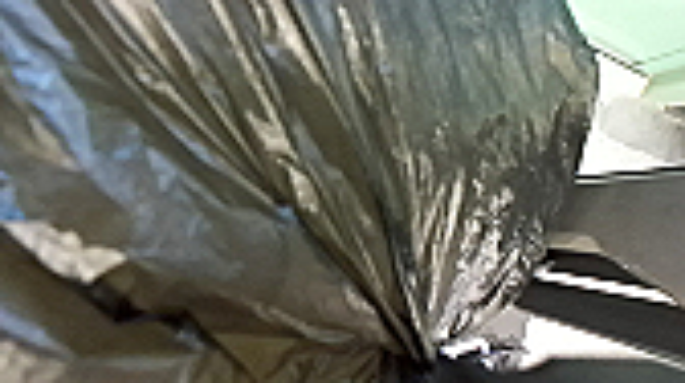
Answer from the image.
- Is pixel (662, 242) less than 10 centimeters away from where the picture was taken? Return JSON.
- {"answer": false}
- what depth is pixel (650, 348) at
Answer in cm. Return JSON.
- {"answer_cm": 17.2}
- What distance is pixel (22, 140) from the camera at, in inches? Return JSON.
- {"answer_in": 3.4}
